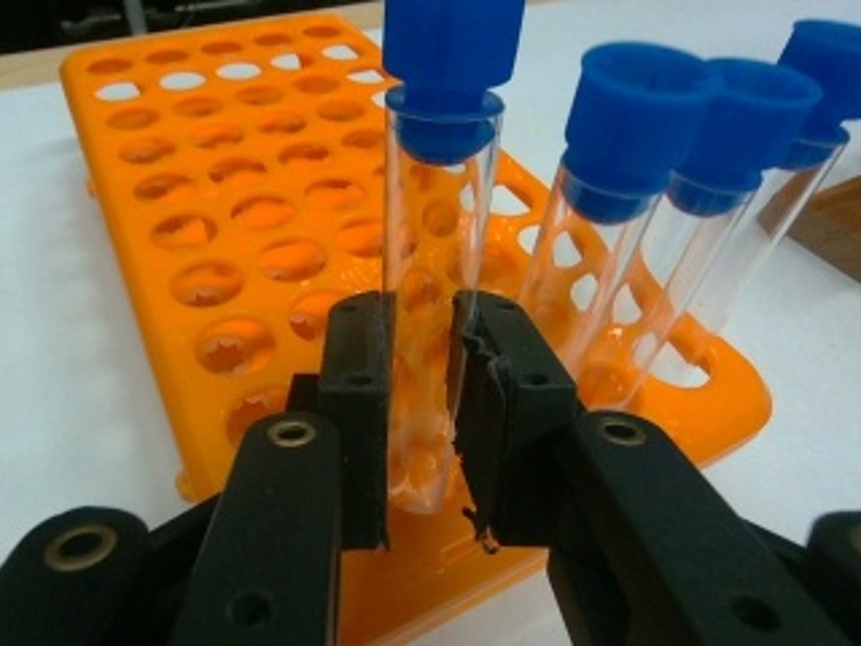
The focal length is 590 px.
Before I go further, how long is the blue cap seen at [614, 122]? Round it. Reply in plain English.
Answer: Looks like 2 centimeters.
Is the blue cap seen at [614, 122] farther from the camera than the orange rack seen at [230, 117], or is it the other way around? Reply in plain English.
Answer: That would be the orange rack.
